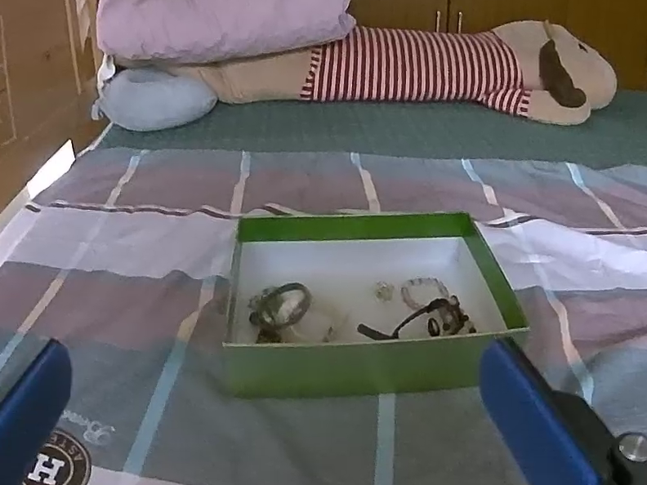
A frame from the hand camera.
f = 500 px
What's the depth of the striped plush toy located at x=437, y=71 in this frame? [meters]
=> Approximately 1.098 m
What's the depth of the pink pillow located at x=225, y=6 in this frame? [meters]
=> Approximately 0.981 m
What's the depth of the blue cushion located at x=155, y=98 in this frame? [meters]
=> Approximately 0.982 m
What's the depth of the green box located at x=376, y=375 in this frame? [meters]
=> Approximately 0.417 m
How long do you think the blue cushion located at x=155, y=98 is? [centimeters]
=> Approximately 23.2 cm
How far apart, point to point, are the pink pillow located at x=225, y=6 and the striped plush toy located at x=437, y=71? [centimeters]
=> Approximately 50.4 cm
